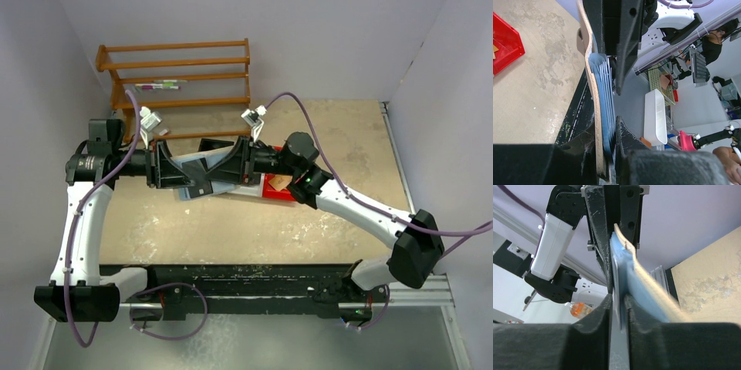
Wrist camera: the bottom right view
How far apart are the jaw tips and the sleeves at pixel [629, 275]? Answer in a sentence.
It's 3.4 cm.
